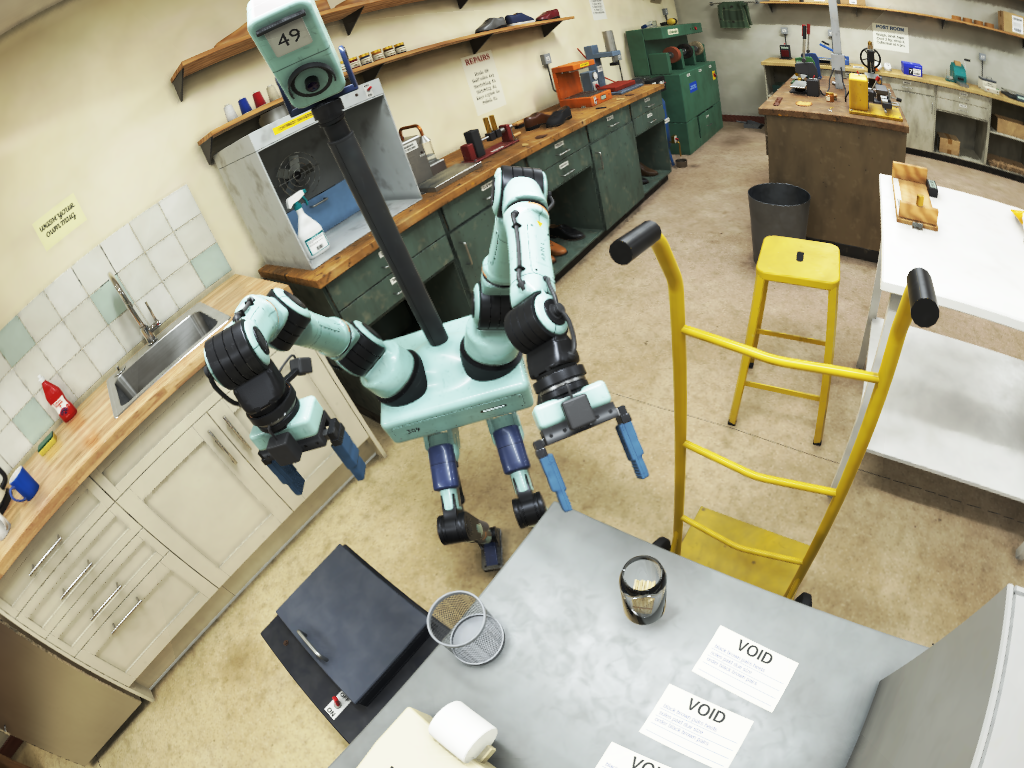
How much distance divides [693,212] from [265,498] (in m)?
3.188

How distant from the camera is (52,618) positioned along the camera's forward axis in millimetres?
945

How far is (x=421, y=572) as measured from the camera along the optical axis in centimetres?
157.2

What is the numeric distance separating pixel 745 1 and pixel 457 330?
563.0cm

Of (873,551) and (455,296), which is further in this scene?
(455,296)

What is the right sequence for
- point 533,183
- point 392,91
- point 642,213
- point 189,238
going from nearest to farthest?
point 533,183 → point 189,238 → point 392,91 → point 642,213

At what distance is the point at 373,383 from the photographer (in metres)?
1.101

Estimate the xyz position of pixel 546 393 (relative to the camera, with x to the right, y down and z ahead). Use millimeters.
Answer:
(42, 12, 582)

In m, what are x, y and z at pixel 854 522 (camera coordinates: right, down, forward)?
(1.125, 0.455, 1.238)

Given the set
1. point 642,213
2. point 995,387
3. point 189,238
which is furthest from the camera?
point 642,213

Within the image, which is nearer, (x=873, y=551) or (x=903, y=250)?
(x=903, y=250)

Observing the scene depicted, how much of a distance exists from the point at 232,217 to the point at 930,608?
297.9 cm

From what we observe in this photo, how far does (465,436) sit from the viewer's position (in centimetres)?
203.2

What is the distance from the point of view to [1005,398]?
3.390 ft

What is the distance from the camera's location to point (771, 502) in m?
1.404

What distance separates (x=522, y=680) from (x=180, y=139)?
2.174m

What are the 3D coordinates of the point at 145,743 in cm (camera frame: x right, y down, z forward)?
(-148.7, 145.9, 112.0)

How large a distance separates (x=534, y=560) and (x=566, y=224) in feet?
9.287

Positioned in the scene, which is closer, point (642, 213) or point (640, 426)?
point (640, 426)

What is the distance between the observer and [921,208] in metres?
0.890

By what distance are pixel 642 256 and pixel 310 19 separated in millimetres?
2566

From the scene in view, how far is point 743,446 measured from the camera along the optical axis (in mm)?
1606

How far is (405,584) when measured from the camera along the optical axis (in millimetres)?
1547
